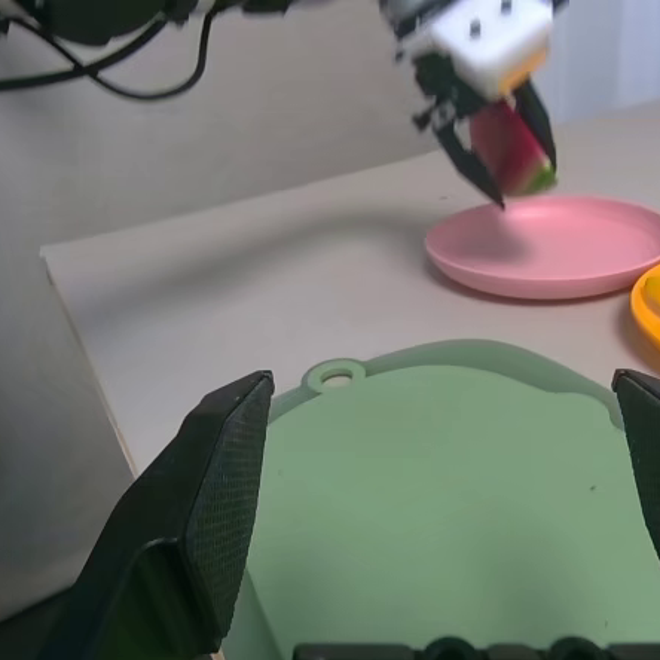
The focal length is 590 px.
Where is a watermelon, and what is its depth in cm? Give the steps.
Pixel: (507, 147)
Edges: (487, 167), (533, 137)
Size in the image = sqrt((533 - 487)**2 + (167 - 137)**2) = 55 px
Actual size ~ 3.9 cm
Distance from the camera = focal length * actual size / size in the image = 590 * 3.9 / 55 = 41.8 cm
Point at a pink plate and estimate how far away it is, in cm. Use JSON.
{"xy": [553, 246], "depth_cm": 45.5}
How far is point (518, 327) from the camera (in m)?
0.359
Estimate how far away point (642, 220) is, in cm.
45.1
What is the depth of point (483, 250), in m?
0.454
